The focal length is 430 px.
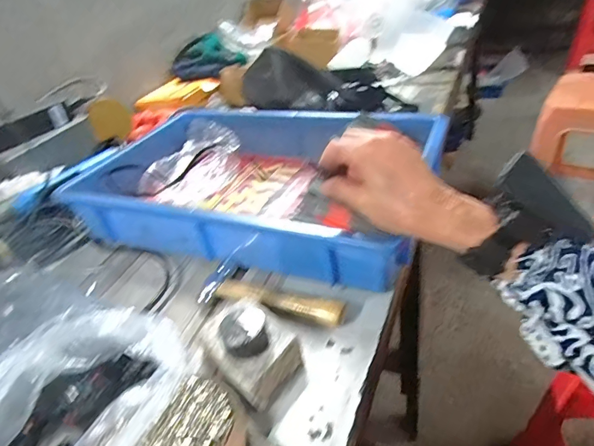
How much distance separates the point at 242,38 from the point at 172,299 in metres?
0.859

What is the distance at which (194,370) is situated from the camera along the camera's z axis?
37.5 cm

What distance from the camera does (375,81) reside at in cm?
85.9

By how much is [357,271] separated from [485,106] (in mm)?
2409

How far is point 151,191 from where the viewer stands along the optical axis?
58.8cm

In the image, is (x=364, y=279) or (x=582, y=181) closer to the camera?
(x=364, y=279)

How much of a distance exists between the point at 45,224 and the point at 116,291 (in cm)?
17.1

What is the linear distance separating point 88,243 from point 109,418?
30.5 cm

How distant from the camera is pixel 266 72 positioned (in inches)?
32.03

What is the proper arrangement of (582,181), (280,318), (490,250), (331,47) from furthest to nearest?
(582,181) → (331,47) → (280,318) → (490,250)

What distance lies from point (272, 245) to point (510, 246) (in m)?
0.219

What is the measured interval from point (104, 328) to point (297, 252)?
0.600 ft

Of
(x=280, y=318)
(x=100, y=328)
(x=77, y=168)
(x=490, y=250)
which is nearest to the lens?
(x=490, y=250)

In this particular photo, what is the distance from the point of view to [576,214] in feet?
0.911

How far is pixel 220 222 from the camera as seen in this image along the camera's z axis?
435mm

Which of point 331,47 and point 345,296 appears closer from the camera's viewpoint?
point 345,296

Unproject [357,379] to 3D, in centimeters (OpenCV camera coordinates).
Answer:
(4.9, 12.7, 34.8)

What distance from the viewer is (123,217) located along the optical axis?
50.2 cm

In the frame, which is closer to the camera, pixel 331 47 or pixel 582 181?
pixel 331 47

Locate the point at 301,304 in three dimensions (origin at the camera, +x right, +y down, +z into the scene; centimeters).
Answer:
(0.4, 7.7, 40.8)

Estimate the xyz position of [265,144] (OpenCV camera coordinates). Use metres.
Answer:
(-0.051, -0.127, 0.699)

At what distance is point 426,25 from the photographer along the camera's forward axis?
3.354ft

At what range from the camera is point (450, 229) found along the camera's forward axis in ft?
1.020
